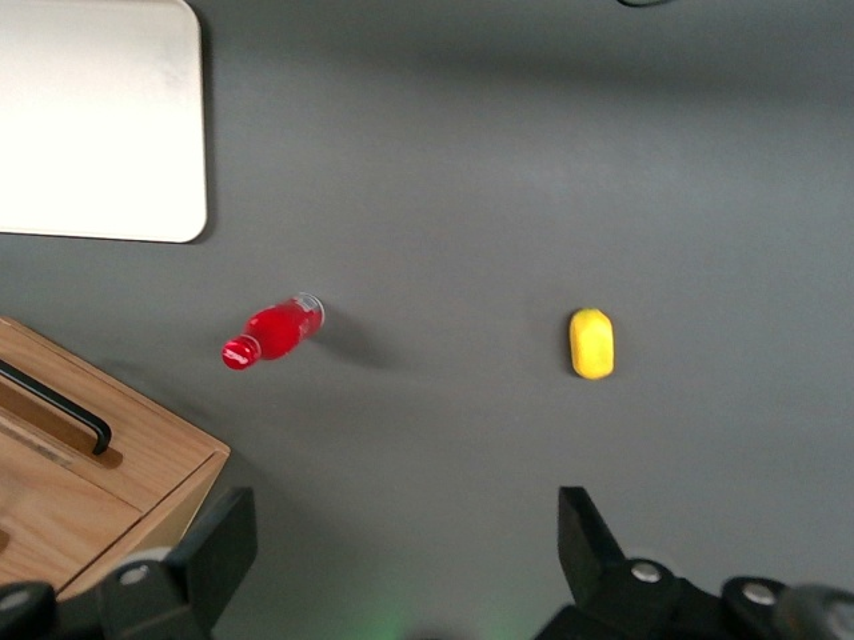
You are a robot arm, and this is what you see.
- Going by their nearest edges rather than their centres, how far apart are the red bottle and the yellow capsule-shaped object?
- 282 mm.
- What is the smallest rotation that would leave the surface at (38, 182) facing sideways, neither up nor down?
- 89°.
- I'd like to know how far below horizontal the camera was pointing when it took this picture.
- 77°.
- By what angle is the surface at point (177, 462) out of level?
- 89°.
